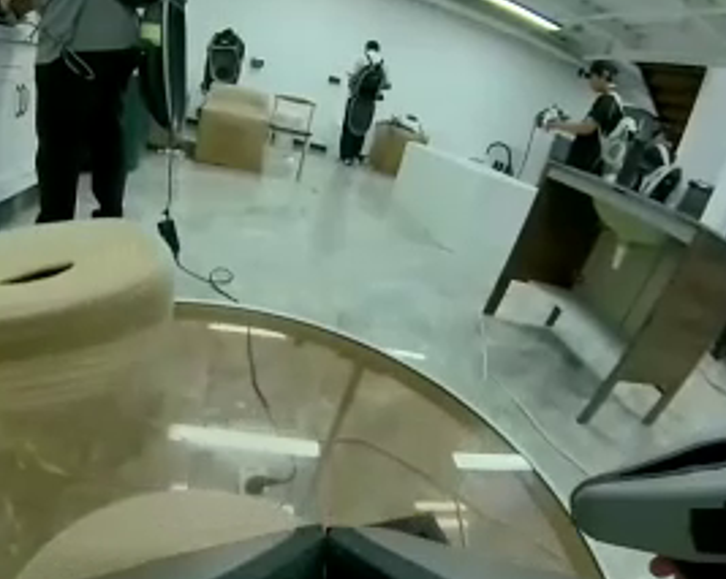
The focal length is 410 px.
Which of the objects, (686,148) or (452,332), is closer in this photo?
(452,332)

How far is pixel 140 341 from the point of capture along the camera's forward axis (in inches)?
11.57

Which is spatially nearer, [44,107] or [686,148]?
[44,107]

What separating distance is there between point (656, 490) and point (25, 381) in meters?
0.360

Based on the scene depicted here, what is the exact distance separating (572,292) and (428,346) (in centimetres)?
94.6

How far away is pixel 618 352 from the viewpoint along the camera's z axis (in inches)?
59.55

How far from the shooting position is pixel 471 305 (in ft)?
6.803

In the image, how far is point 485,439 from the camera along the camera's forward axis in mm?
404

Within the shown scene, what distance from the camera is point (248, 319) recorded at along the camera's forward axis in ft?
1.537

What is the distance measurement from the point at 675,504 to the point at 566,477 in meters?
1.187

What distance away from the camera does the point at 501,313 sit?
2118 mm

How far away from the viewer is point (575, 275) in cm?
201.4

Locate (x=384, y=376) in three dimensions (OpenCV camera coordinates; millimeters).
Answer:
(26, 100, 469)

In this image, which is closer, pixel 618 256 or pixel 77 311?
pixel 77 311

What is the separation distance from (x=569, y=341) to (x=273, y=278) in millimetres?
1553

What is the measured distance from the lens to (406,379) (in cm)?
46.3

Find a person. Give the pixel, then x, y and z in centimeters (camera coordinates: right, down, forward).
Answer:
(58, 31), at (-82.9, -75.7, 88.9)

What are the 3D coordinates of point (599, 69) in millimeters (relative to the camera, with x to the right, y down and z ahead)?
(1726, -1614, 2667)
